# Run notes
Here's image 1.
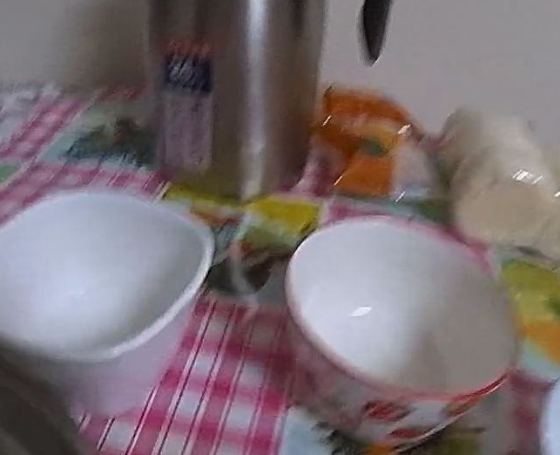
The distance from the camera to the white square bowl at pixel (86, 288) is 28.9 centimetres.
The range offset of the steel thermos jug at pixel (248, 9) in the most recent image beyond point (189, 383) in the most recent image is 6.7 centimetres.
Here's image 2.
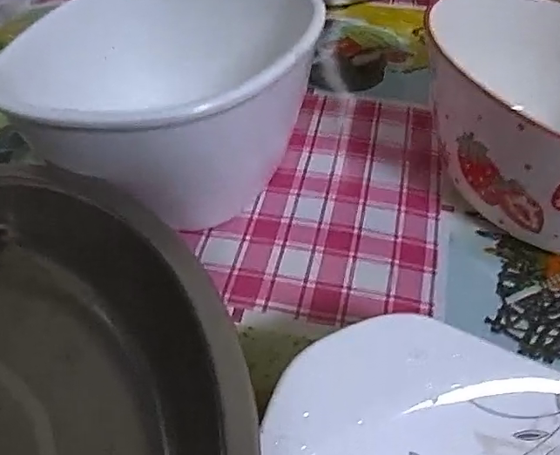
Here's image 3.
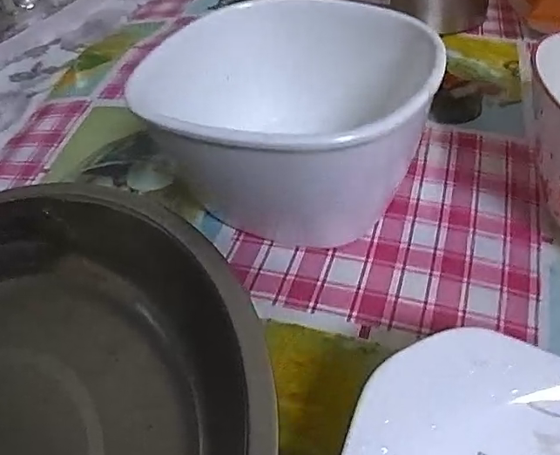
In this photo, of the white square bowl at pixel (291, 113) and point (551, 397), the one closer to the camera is point (551, 397).
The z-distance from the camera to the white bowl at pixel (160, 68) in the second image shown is 23.2 centimetres.
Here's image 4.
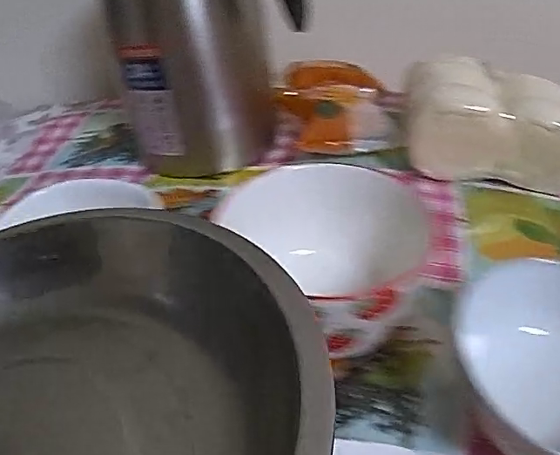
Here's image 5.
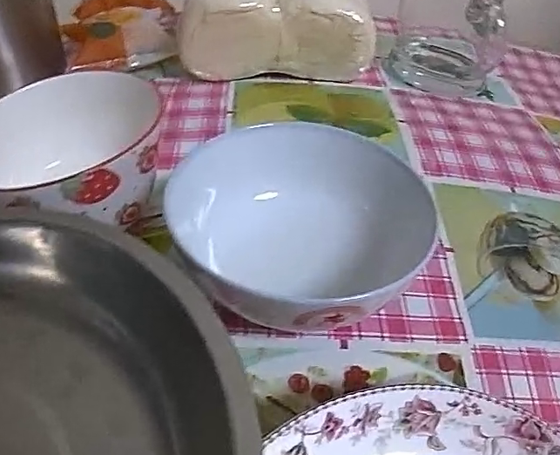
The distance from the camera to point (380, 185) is 25.7 centimetres.
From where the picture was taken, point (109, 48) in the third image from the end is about 36.5 centimetres away.
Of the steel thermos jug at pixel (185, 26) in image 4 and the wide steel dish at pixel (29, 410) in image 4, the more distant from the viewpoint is the steel thermos jug.
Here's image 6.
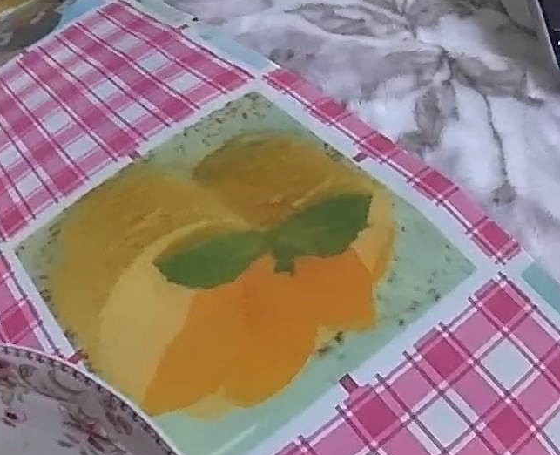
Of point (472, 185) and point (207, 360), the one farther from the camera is point (472, 185).
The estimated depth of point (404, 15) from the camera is 24.7 centimetres.
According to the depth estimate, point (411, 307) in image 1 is 29.1 centimetres from the camera.
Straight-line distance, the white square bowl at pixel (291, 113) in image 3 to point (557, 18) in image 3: 20.3 centimetres.
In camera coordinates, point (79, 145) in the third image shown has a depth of 28.4 centimetres.
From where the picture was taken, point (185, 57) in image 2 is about 23.2 centimetres away.
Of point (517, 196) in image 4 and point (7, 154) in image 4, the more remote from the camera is point (7, 154) in image 4.
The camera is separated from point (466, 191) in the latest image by 17.9 centimetres.
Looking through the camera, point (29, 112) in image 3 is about 32.9 centimetres away.
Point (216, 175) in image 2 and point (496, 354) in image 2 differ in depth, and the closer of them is point (496, 354) in image 2.
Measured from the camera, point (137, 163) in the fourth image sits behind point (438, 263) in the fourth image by 13.9 centimetres.
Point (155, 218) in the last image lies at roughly 18.4 centimetres from the camera.
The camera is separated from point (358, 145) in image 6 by 19.5 centimetres.
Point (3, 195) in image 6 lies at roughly 20.4 centimetres from the camera.
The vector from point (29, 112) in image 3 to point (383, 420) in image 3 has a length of 30.5 centimetres.
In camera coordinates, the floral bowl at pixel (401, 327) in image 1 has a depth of 29.6 centimetres.
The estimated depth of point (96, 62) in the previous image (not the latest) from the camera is 40.4 centimetres.
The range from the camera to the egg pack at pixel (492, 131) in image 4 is 37.5 centimetres.
